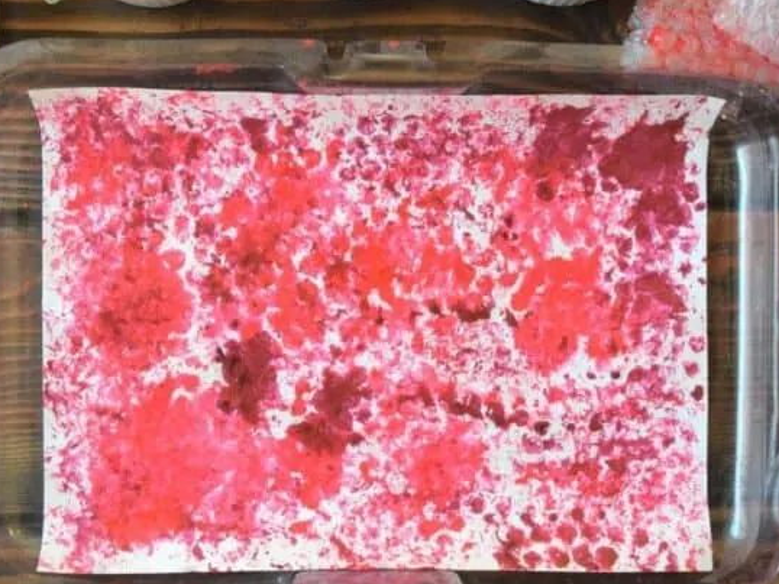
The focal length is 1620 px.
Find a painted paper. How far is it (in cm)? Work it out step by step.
Pixel: (374, 332)
Opposite edges: (44, 326), (704, 338)
Span in pixels = √((704 − 44)² + (338 − 326)²) = 660 px
Actual span ≈ 28.2 cm
Depth = focal length × actual span / span in pixels = 1620 × 28.2 / 660 = 69.2 cm
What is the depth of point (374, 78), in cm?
67.4
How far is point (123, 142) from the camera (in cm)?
68.7
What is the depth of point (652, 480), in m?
0.692
